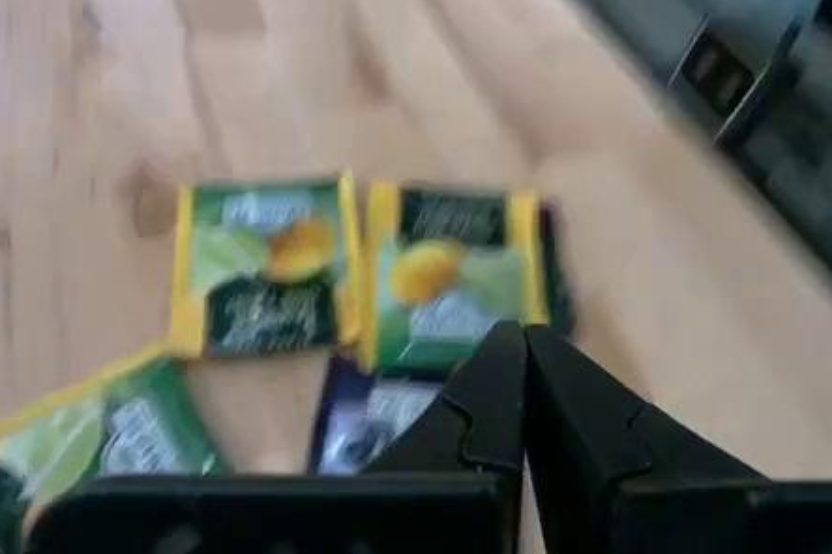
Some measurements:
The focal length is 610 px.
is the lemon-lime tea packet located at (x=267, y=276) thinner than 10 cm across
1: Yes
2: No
1: Yes
